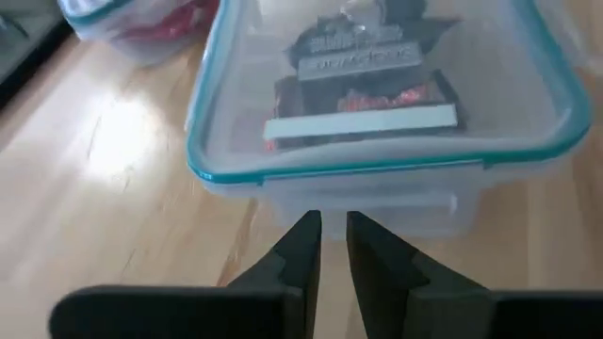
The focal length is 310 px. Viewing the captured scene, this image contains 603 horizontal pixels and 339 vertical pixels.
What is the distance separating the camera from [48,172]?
28.8 centimetres

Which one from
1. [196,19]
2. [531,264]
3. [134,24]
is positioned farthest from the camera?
[196,19]

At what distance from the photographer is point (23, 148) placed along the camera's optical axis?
0.32m

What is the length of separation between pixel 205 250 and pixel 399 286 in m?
0.17

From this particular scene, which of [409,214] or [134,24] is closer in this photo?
[409,214]

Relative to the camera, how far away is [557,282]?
15.6 cm

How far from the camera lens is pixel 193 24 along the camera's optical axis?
1.129 ft

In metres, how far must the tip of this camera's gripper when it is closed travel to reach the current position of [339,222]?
0.08

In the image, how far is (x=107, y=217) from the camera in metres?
0.24

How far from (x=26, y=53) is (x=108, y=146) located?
25.2 centimetres

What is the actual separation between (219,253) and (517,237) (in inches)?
7.17

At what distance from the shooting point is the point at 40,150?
12.16 inches

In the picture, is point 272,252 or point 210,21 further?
point 210,21

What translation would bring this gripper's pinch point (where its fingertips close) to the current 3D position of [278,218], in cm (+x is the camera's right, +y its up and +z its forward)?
(-2.7, -1.2, 9.9)

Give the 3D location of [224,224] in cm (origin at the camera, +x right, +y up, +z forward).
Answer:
(-5.6, -3.6, 21.7)

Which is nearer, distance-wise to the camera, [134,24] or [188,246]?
[188,246]

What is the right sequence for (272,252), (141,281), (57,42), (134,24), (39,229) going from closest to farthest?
(272,252)
(141,281)
(39,229)
(134,24)
(57,42)

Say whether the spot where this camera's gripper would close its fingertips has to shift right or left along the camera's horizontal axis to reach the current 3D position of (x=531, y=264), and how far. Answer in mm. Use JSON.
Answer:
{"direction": "right", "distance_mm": 112}

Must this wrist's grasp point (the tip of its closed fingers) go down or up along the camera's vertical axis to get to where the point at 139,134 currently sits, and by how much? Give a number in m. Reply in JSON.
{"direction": "up", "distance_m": 0.056}

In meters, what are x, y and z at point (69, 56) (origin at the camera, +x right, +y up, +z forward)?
(-0.305, 0.151, 0.392)

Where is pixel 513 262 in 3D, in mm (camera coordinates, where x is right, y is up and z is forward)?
(114, -48, 164)

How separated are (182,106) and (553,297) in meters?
0.30

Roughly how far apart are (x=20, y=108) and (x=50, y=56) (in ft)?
0.32

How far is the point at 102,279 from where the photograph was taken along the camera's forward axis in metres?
0.22

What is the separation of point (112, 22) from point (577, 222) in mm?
388

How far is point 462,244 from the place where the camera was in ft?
0.57

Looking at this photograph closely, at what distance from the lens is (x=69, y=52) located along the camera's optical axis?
1.306 ft
